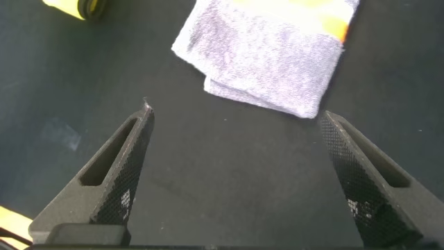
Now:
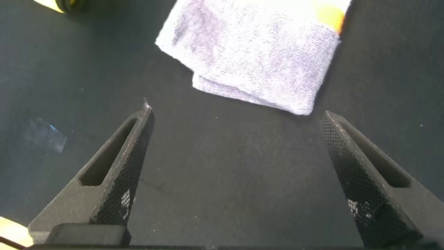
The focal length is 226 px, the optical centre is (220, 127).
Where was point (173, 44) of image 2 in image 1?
[188, 50]
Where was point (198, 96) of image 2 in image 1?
[208, 100]
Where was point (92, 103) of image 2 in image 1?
[106, 104]
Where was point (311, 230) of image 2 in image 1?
[315, 231]
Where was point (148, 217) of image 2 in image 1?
[156, 215]
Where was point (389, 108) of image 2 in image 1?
[390, 114]
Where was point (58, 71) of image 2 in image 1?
[75, 73]
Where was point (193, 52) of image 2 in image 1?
[207, 57]
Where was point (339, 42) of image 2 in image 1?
[343, 50]
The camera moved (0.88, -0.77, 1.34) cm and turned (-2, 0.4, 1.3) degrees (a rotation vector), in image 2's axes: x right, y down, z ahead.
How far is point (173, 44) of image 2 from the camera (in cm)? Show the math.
Match in image 1: (188, 50)
Lens distortion: small
With the camera's turn undone = (188, 50) rotated by (2, -0.4, -1.3) degrees = (184, 42)
Disparity in x = 184 - 173 = 11 px
Pixels from centre = 184 - 220 = -36 px
Depth = (focal length · move right - pixels from centre · move ahead) / disparity = (226 · 0.88 - (-36) · 1.34) / 11 = (198.88 - (-48.24)) / 11 = 247.12 / 11 = 22.5 cm
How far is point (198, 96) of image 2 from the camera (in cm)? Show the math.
Match in image 1: (208, 100)
Lens distortion: small
With the camera's turn undone = (208, 100) rotated by (2, -0.4, -1.3) degrees = (206, 92)
Disparity in x = 206 - 198 = 8 px, too small to triangulate
Depth by eye ≈ 28.5 cm
